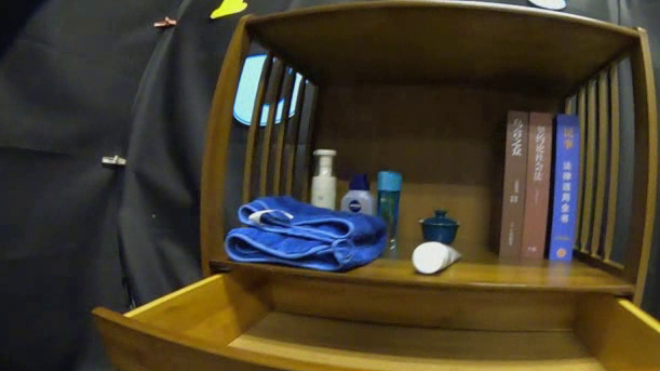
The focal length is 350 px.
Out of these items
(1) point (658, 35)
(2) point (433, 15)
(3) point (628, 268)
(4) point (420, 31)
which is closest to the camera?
(3) point (628, 268)

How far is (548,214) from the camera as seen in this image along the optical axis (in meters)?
0.476

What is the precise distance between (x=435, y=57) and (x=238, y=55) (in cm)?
32.1

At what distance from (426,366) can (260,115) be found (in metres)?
0.467

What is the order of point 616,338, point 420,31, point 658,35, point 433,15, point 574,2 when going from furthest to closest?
point 574,2 → point 658,35 → point 420,31 → point 433,15 → point 616,338

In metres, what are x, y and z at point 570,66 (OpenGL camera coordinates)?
(0.366, 0.252, -0.463)

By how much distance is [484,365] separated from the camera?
0.324 m

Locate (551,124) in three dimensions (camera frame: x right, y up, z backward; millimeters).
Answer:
(335, 126, -477)

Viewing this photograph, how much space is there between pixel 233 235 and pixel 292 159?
28.6 centimetres

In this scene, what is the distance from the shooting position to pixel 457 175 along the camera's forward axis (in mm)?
675

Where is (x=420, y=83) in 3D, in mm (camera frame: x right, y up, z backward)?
(170, 246, -698)

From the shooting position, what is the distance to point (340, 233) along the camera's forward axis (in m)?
0.424

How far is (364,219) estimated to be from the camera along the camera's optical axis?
0.460m

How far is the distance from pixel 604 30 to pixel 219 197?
0.552 metres

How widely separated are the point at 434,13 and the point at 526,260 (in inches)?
16.68

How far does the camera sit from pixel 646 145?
0.904 feet

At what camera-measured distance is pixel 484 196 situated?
0.654 meters

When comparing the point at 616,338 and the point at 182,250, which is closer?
the point at 616,338

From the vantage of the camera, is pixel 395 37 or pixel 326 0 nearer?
pixel 395 37

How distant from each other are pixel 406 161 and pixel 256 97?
34.0 cm

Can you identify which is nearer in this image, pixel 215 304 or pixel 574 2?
pixel 215 304

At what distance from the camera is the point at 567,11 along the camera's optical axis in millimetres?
995

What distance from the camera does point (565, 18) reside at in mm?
330
